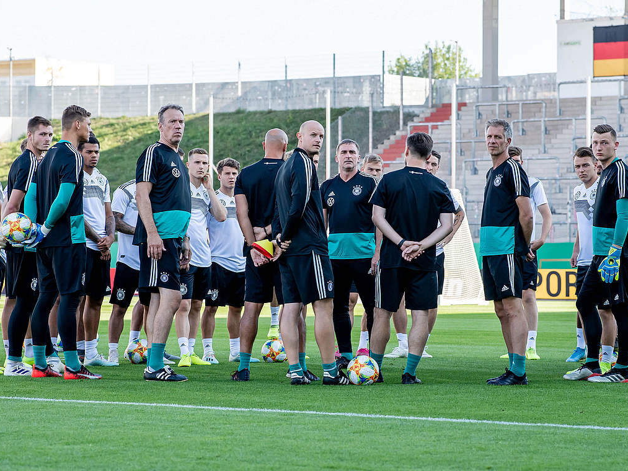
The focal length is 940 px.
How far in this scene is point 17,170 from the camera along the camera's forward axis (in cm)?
840

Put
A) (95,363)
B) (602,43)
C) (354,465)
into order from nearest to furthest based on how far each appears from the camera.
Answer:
1. (354,465)
2. (95,363)
3. (602,43)

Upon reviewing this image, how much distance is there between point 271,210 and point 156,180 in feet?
3.59

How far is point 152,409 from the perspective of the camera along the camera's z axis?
634 cm

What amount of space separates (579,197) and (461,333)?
4.68 meters

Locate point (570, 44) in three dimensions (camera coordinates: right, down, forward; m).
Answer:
(9.49, -7.07, 34.62)

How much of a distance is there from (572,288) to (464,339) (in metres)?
12.0

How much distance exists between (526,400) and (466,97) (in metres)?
35.8

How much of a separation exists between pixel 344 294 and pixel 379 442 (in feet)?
11.9

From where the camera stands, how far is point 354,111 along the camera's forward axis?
4103 centimetres

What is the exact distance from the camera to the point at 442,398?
6.96 m

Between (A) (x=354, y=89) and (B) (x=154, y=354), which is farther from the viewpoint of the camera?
(A) (x=354, y=89)

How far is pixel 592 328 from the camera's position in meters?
8.28

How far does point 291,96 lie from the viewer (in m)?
45.0

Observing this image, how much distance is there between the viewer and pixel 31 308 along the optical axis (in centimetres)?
833

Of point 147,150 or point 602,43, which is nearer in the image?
point 147,150

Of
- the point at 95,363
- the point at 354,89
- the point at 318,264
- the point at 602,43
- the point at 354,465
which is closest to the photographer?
the point at 354,465

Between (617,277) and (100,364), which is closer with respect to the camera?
(617,277)

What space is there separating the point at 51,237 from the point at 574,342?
7.63 metres

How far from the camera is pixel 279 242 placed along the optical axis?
778cm

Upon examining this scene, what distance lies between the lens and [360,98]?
42.7 meters

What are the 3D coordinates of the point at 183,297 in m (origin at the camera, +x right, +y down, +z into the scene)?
(-1.28, 0.61, 9.30)

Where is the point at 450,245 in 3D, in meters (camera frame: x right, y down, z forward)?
(3.24, 0.24, 22.36)
